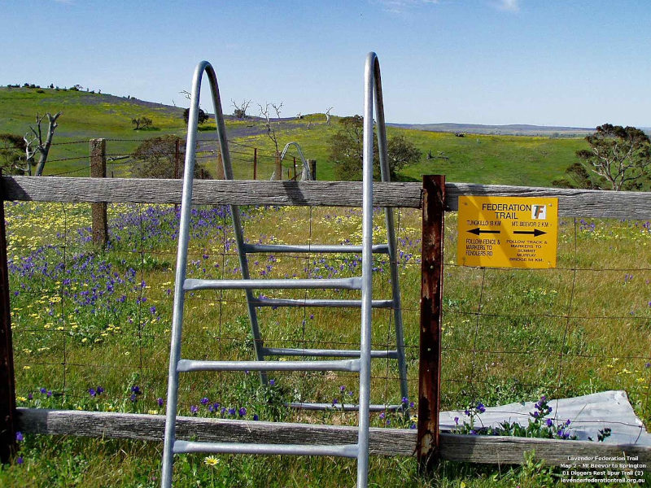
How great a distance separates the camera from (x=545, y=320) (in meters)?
5.66

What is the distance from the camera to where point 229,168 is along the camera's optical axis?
3.76 m

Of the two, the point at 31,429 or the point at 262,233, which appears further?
the point at 262,233

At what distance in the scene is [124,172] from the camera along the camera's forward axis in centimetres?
4738

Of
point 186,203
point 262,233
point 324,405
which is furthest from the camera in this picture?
point 262,233

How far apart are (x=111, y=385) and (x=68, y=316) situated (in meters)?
1.62

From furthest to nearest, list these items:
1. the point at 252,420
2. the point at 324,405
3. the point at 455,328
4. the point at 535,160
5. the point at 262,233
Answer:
the point at 535,160 → the point at 262,233 → the point at 455,328 → the point at 324,405 → the point at 252,420

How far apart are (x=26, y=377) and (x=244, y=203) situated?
94.0 inches

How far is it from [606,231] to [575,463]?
759cm

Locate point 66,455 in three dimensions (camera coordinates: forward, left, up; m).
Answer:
(3.24, 1.45, -1.18)

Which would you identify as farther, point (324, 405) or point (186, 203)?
point (324, 405)

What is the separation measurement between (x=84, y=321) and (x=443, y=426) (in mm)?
3479

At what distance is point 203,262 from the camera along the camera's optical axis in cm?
735

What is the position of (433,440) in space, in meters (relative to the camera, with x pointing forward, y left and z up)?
(3.19, -0.59, -1.08)

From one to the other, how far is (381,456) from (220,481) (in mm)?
923

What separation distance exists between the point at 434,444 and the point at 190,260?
16.2 feet

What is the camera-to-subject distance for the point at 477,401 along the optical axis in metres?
4.29

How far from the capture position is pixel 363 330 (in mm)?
2502

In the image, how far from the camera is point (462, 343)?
5.11 metres

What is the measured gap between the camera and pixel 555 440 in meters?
3.21

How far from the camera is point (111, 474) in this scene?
122 inches

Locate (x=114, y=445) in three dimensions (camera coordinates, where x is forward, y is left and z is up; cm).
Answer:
(346, 126, -120)

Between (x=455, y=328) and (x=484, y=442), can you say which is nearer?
(x=484, y=442)
